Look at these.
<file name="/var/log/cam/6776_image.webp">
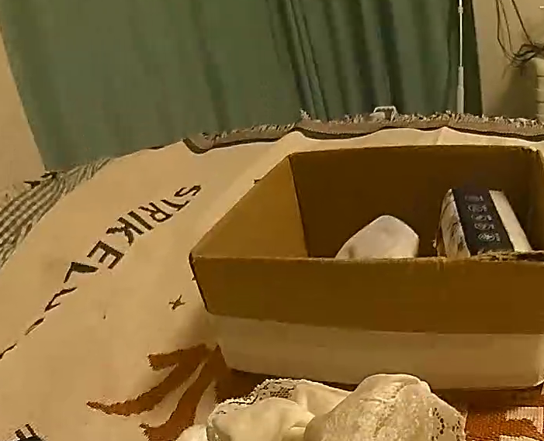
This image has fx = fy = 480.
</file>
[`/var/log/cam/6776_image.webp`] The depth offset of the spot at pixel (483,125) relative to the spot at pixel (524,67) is -1.1 m.
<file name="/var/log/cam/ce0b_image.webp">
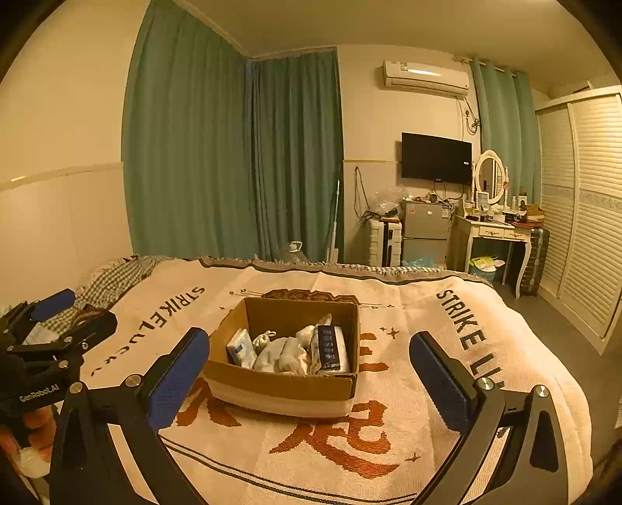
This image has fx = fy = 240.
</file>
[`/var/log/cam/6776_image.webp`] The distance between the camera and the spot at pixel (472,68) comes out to 2.0 m.
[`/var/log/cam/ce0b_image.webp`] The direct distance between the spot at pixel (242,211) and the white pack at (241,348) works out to 2.0 m.
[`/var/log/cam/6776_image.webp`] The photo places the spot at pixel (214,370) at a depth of 0.4 m.
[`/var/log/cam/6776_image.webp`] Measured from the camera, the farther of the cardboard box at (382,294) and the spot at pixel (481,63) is the spot at pixel (481,63).
